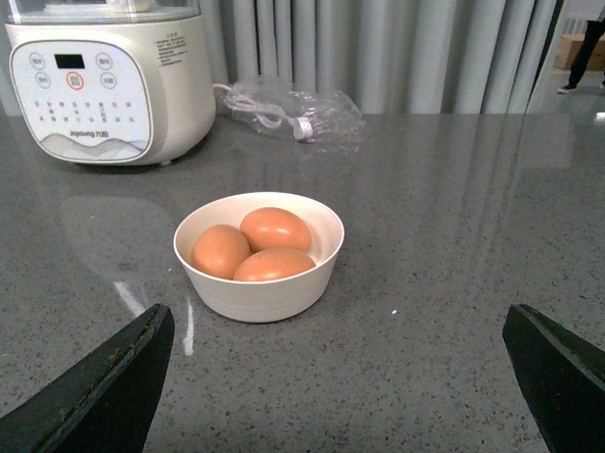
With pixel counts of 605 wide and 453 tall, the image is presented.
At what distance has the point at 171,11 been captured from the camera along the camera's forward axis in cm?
44.5

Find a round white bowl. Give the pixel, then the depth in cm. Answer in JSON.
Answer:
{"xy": [261, 290], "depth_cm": 23.8}

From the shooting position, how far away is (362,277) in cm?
31.3

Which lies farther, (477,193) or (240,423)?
(477,193)

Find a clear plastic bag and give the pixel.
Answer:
(291, 113)

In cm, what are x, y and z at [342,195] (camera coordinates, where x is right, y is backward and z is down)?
(4.3, -43.5, -3.3)

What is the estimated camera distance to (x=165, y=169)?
49.8 centimetres

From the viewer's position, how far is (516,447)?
0.198 metres

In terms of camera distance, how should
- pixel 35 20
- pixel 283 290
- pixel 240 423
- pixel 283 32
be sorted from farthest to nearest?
pixel 283 32
pixel 35 20
pixel 283 290
pixel 240 423

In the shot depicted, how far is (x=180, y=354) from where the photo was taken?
249 mm

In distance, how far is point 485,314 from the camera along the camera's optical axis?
27.6 centimetres

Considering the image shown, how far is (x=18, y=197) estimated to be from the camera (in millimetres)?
438

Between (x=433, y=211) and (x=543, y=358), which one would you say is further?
(x=433, y=211)

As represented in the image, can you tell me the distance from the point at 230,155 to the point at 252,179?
0.278ft

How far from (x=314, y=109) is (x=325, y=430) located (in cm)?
45.9

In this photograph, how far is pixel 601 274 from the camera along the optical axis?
31.3cm

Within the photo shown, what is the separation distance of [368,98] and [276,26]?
19.7 cm

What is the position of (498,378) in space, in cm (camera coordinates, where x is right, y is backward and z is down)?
(11.2, -23.2, 8.7)

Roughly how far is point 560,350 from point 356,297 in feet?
0.705
